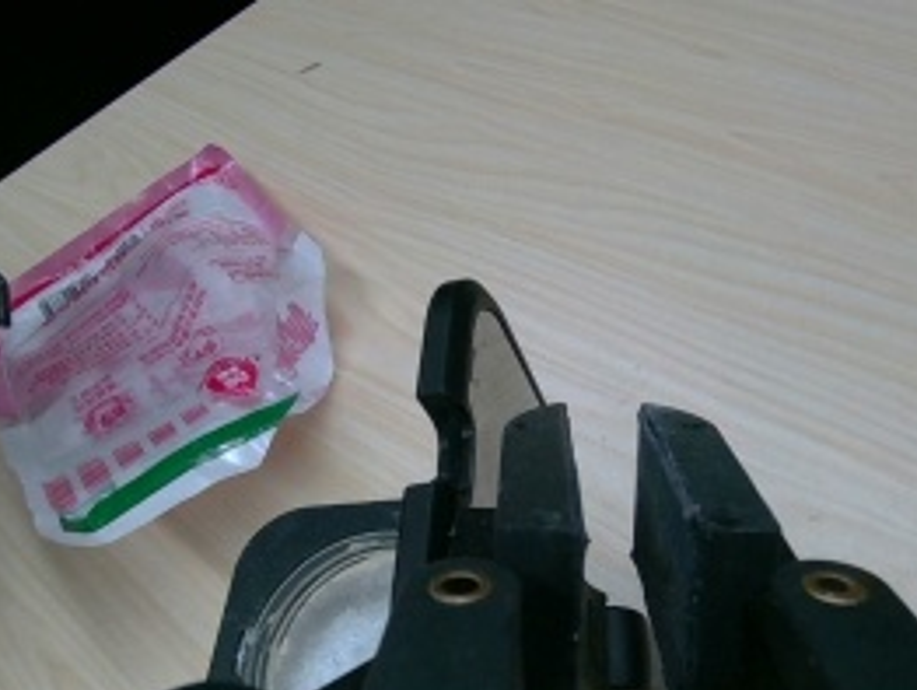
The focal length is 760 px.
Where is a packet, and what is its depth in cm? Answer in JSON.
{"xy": [159, 359], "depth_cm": 31.4}
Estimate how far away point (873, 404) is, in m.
0.28
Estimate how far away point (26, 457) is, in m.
0.29
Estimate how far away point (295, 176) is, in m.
0.41
